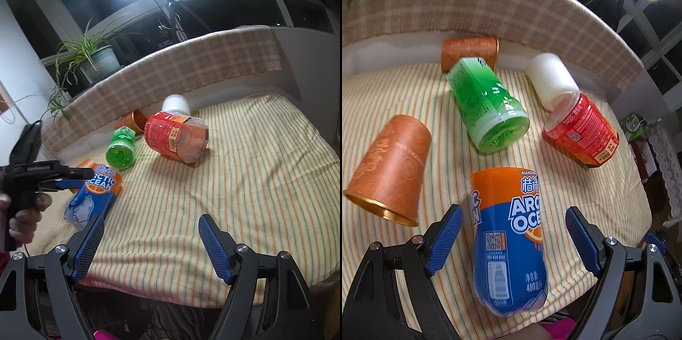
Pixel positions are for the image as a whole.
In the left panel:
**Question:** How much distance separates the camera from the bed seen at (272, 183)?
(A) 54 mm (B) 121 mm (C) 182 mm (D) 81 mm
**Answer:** (C)

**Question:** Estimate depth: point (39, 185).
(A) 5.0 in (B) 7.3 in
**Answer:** (B)

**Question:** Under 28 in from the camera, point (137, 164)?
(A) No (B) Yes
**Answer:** (B)

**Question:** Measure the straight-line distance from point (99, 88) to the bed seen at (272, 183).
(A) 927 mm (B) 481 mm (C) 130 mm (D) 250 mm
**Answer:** (B)

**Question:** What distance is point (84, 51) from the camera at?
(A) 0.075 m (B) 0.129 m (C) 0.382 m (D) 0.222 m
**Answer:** (C)

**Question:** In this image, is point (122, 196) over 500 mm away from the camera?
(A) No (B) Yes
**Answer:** (A)

